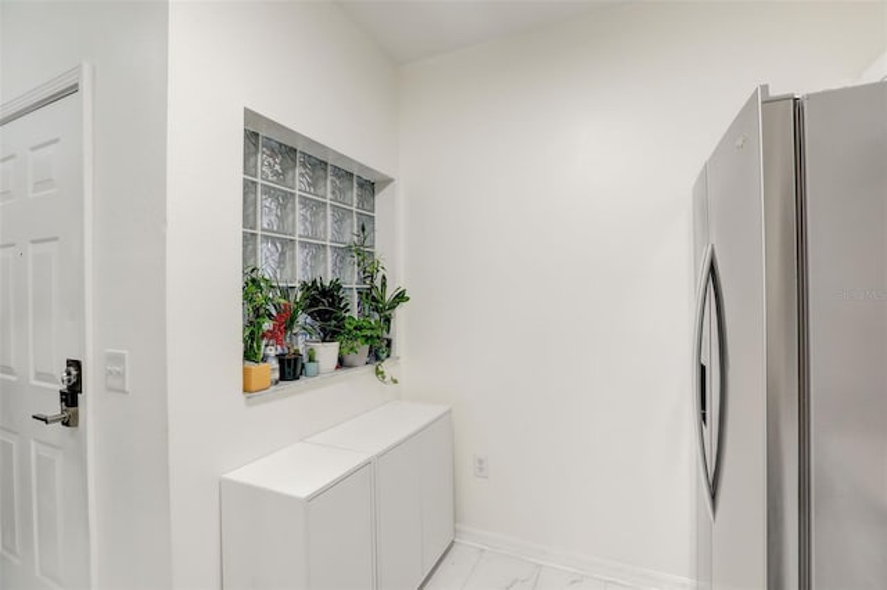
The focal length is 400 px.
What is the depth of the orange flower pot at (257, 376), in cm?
147.9
